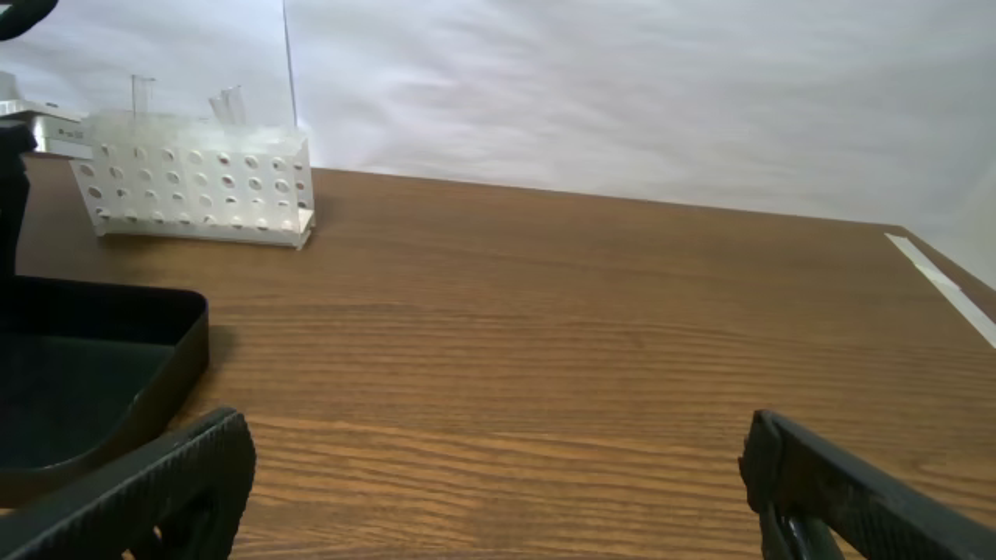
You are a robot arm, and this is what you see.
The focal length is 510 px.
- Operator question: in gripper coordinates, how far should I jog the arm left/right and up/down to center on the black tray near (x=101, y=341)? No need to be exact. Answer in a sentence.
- The gripper should go 265 mm to the left and 118 mm down.
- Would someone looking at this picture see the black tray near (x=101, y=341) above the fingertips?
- Yes.
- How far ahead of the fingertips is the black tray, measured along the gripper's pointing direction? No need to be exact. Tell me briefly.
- 200 mm ahead.
